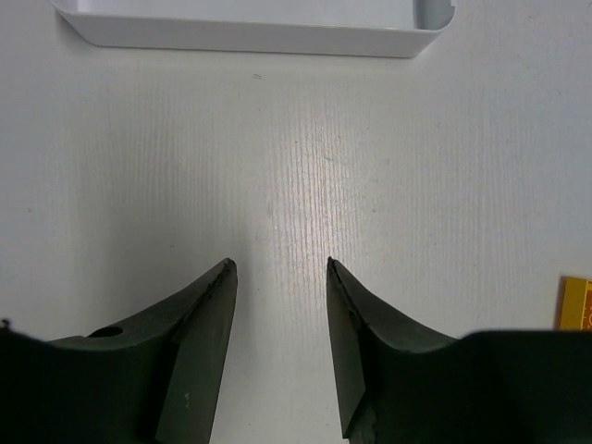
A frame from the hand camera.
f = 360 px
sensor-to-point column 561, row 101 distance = 31 cm.
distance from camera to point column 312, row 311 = 28 cm.
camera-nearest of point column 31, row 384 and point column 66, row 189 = Point column 31, row 384.
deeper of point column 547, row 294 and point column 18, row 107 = Point column 547, row 294.
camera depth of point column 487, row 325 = 31 cm.
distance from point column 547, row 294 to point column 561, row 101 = 17 cm.
